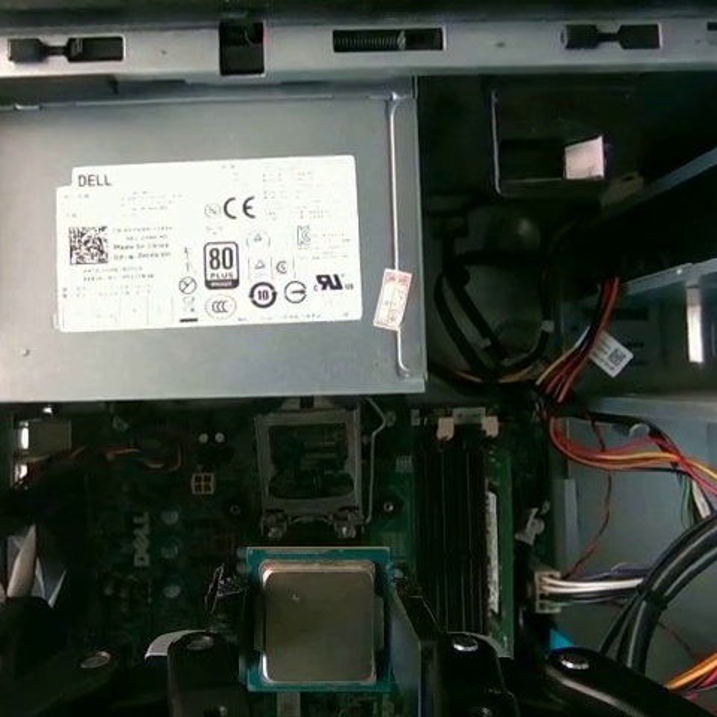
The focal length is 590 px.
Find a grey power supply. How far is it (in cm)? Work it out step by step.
Location: (168, 239)
Endpoints: (168, 89), (175, 397)
Size in the image = sqrt((175 - 168)**2 + (397 - 89)**2) = 308 px
True size ~ 7.9 cm
Depth = focal length * true size / size in the image = 590 * 7.9 / 308 = 15.1 cm
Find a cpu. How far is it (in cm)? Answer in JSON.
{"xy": [318, 622], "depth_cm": 15.1}
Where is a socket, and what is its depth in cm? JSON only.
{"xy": [309, 457], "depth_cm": 29.2}
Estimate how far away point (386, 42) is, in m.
0.145
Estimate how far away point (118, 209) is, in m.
0.152
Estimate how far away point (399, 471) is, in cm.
29.2
